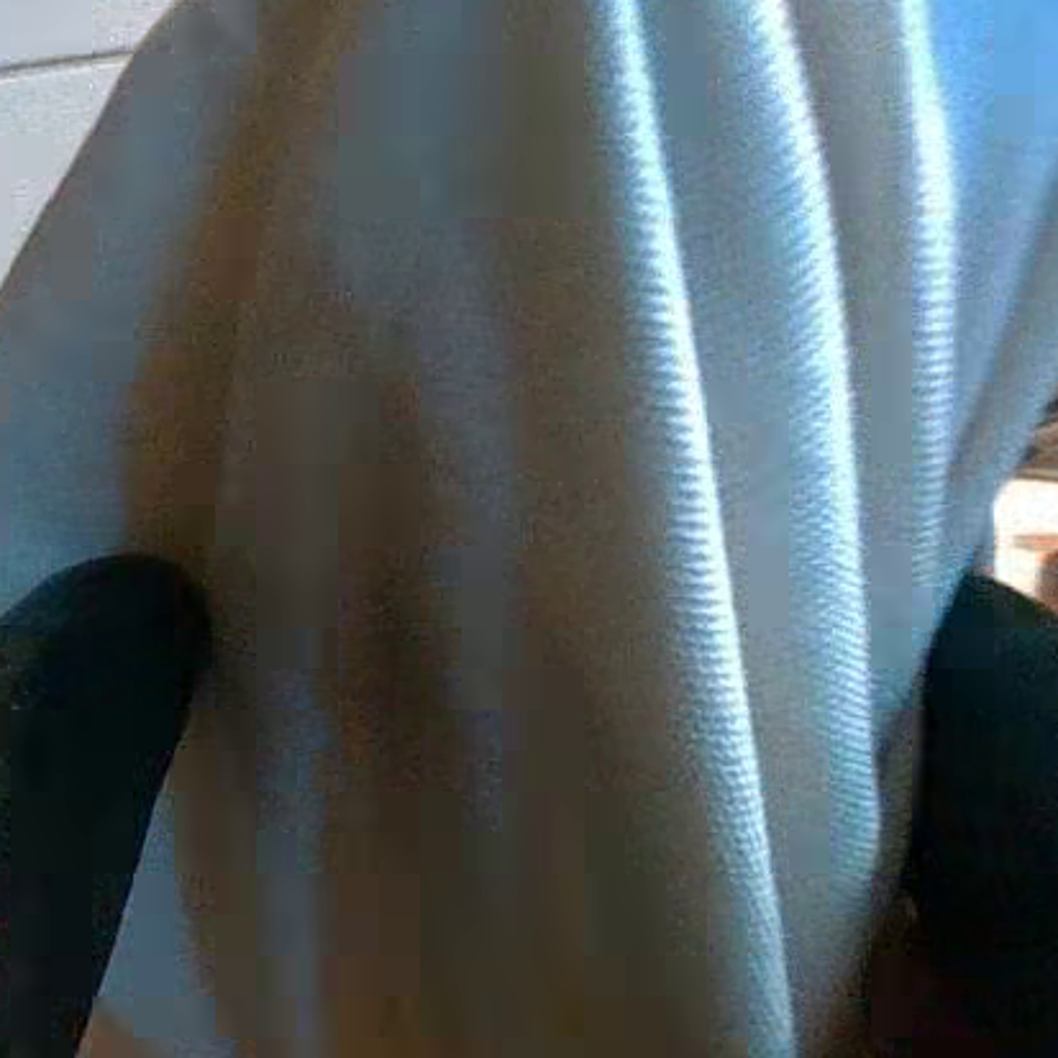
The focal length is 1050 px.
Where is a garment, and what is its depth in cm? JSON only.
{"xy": [564, 293], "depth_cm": 6.1}
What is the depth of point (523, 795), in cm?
7.3
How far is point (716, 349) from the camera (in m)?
0.062
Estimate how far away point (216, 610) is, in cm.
9.6
